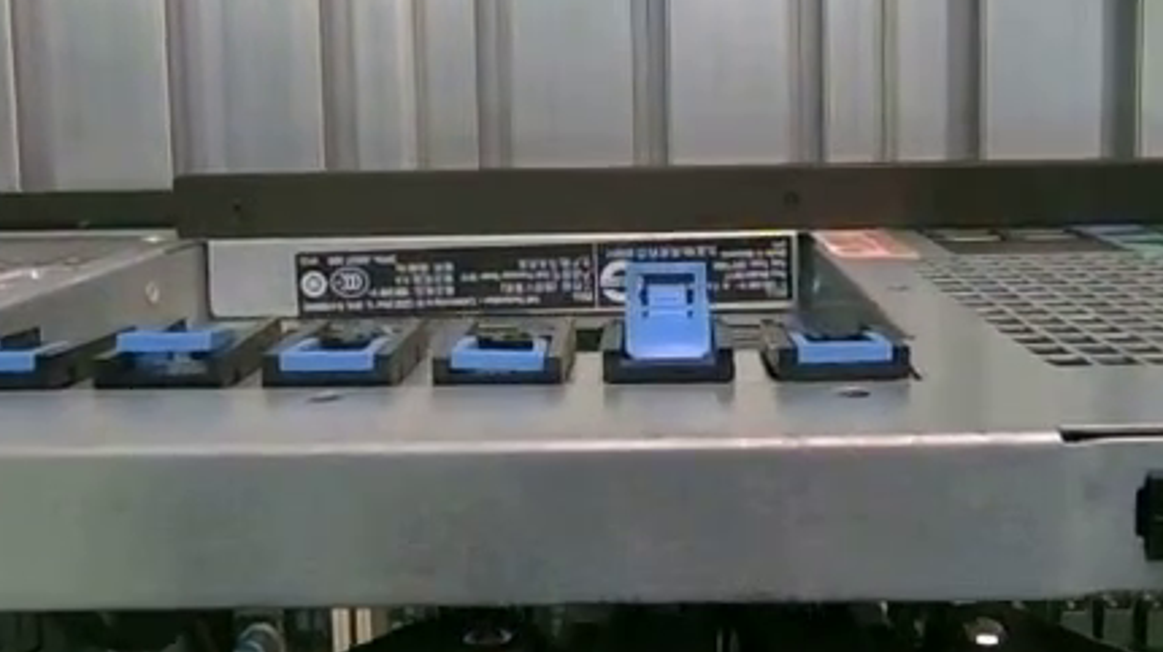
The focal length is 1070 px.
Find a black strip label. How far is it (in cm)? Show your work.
Position in the image: (542, 274)
Opposite edges: (296, 286), (796, 269)
Span in pixels = √((796 − 296)² + (286 − 269)²) = 500 px
Actual span ≈ 12.1 cm
Depth = focal length × actual span / span in pixels = 1070 × 12.1 / 500 = 25.9 cm
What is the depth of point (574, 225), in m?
0.26
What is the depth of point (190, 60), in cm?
27.0
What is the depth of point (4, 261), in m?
0.23
